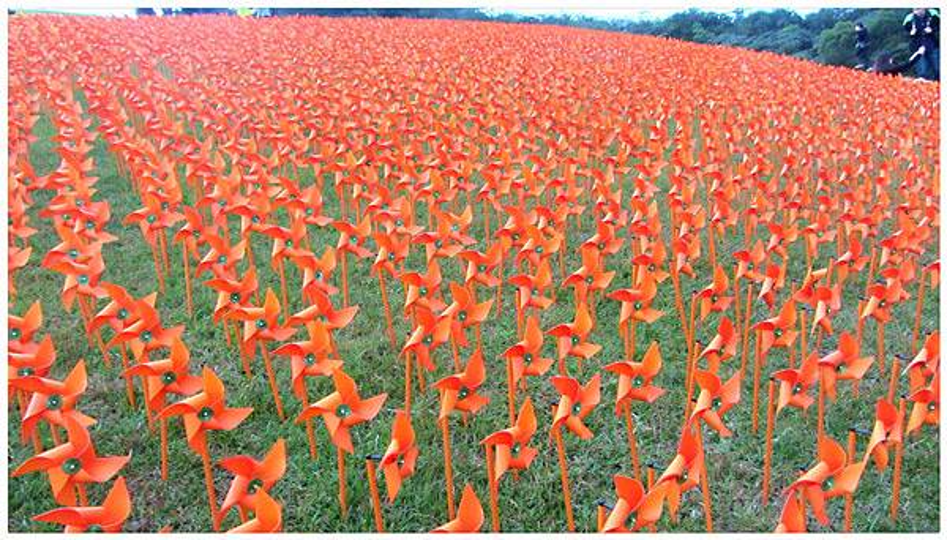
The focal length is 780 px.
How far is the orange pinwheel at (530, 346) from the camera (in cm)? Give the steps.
Endpoints: (527, 318), (544, 373)
Physical size ≈ 17.2 cm
Apparent size = √((544 - 527)² + (373 - 318)²) = 58 px
Distance = focal length · physical size / apparent size = 780 · 17.2 / 58 = 231.3 cm
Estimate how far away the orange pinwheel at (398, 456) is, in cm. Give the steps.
Endpoints: (411, 420), (387, 499)
Physical size ≈ 19.2 cm
Apparent size = √((411 - 387)² + (499 - 420)²) = 83 px
Distance = focal length · physical size / apparent size = 780 · 19.2 / 83 = 180.4 cm
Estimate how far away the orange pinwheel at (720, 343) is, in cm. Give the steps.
Endpoints: (733, 322), (705, 368)
Physical size ≈ 16.1 cm
Apparent size = √((733 - 705)² + (368 - 322)²) = 54 px
Distance = focal length · physical size / apparent size = 780 · 16.1 / 54 = 232.6 cm
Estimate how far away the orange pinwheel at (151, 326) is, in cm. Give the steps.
Endpoints: (146, 297), (115, 345)
Physical size ≈ 17.2 cm
Apparent size = √((146 - 115)² + (345 - 297)²) = 57 px
Distance = focal length · physical size / apparent size = 780 · 17.2 / 57 = 235.4 cm
